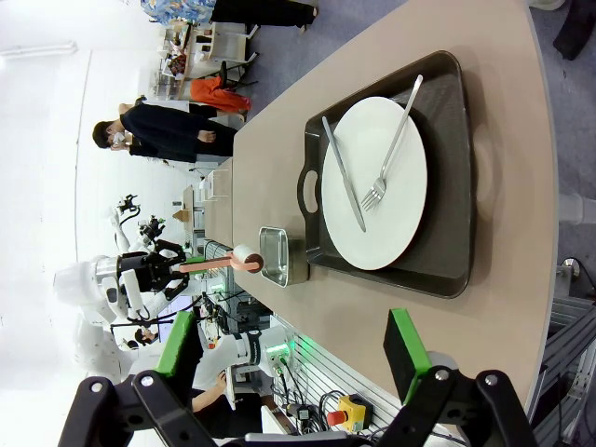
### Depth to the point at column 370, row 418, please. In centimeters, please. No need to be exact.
Roughly 76cm.

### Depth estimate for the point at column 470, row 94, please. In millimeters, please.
Maybe 340mm.

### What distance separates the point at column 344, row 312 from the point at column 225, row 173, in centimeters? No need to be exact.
I'd say 183cm.

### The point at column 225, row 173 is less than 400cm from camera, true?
yes

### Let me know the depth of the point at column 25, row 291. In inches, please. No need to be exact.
The depth is 134in.

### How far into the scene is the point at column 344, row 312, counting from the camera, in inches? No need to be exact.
Its depth is about 24in.

